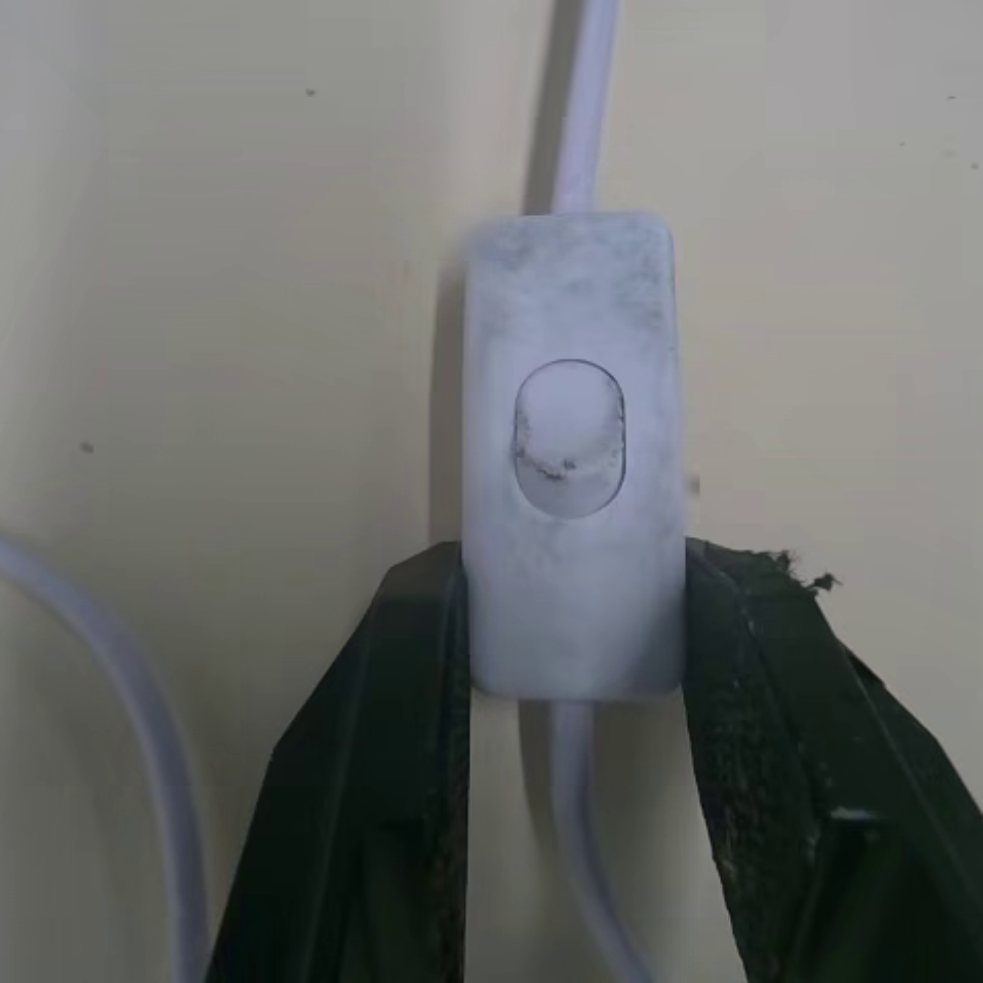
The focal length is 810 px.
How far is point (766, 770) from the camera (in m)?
0.067
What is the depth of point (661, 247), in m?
0.091
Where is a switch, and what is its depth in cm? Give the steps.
Pixel: (573, 512)
Edge pixels: (569, 360), (569, 518)
Apparent span = 518 - 360 = 158 px
Real span ~ 1.7 cm
Depth = focal length * real span / apparent span = 810 * 1.7 / 158 = 8.7 cm
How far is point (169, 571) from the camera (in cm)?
10.1
